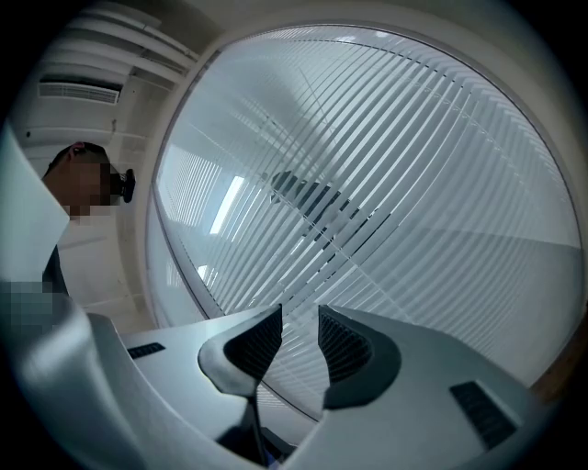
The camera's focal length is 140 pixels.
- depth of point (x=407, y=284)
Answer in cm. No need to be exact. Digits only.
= 19
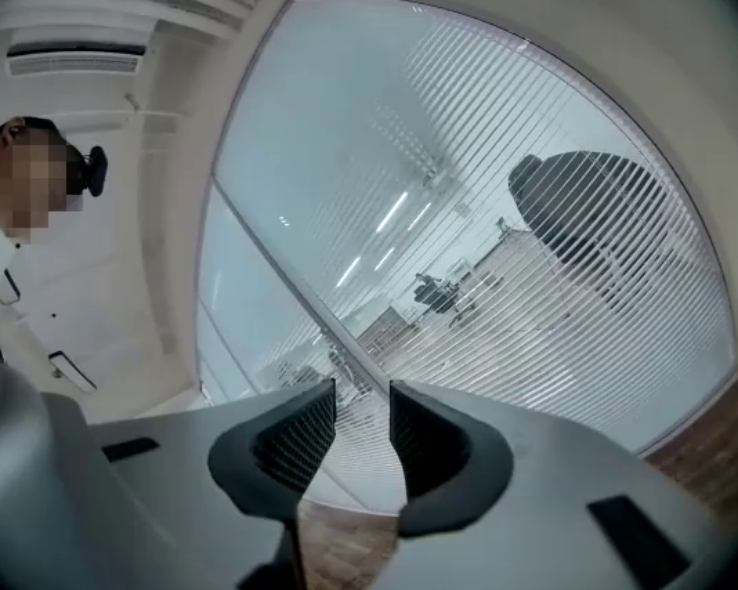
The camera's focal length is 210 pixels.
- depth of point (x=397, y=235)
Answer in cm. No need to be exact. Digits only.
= 53
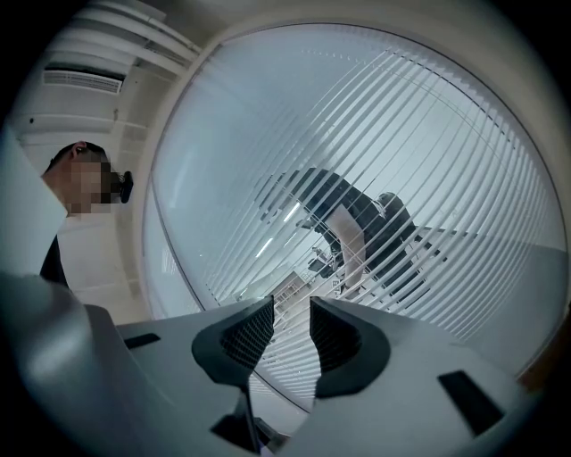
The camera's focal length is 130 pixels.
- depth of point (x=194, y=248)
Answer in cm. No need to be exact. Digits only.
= 44
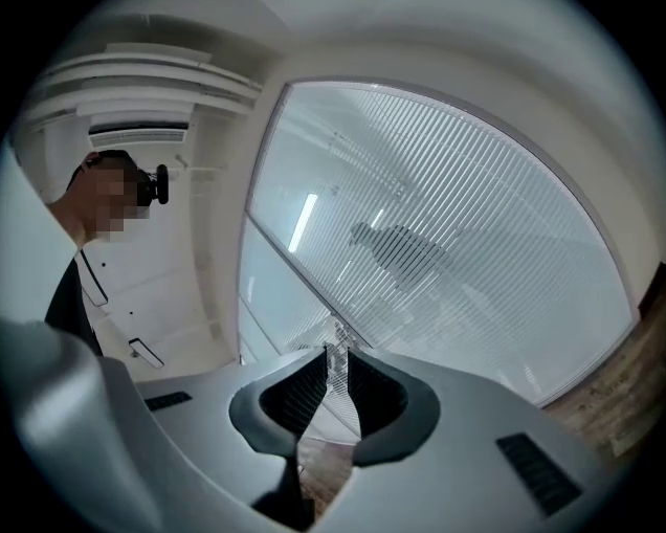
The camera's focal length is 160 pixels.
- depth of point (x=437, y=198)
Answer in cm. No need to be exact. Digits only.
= 45
